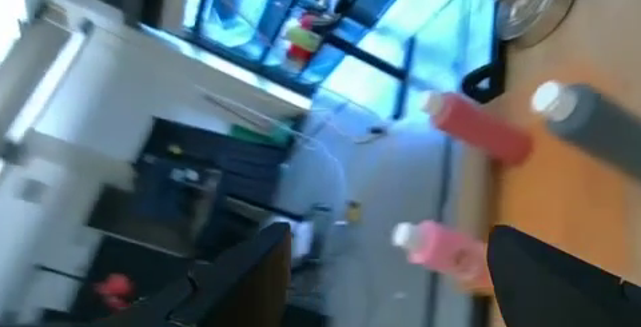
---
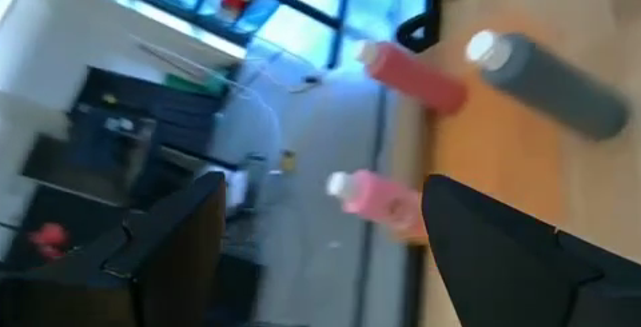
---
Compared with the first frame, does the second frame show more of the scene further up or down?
down

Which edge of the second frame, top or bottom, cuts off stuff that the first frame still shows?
top

